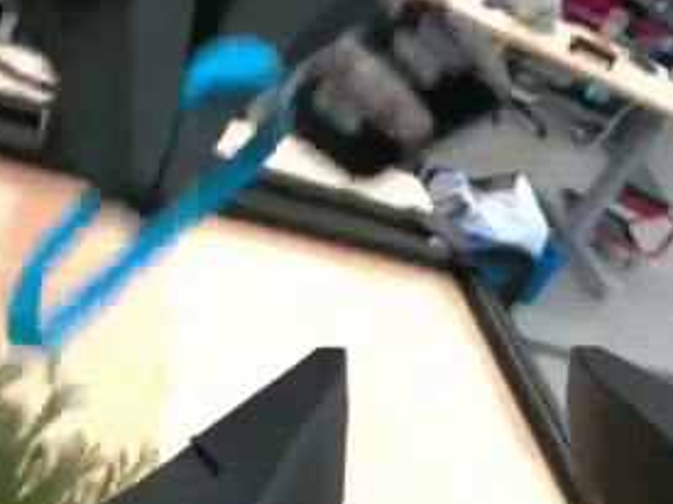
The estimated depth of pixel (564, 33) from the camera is 2.626m.
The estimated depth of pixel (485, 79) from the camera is 0.220m.
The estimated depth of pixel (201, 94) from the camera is 0.132m.
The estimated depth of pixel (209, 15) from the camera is 0.147m.
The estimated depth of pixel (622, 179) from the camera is 3.105m.
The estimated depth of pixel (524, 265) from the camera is 0.779m.
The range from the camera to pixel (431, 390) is 0.602m.
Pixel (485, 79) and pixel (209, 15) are 0.099m apart.
